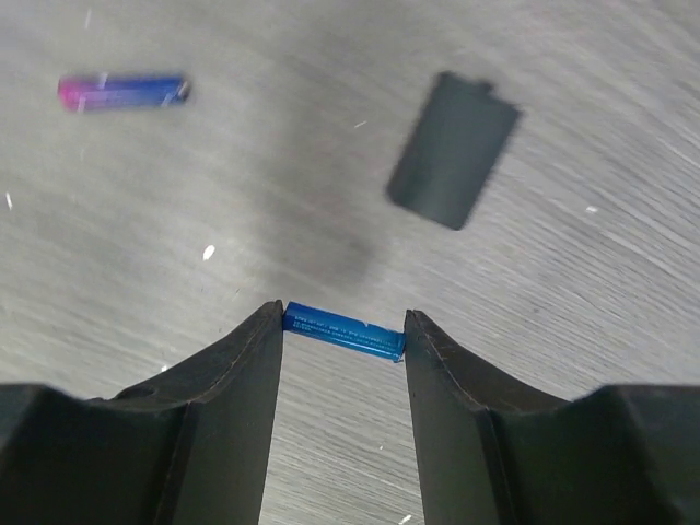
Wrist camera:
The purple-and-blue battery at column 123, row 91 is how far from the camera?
15.5 cm.
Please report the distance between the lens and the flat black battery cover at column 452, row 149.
17.6 cm.
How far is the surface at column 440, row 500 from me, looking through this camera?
8.8 cm.
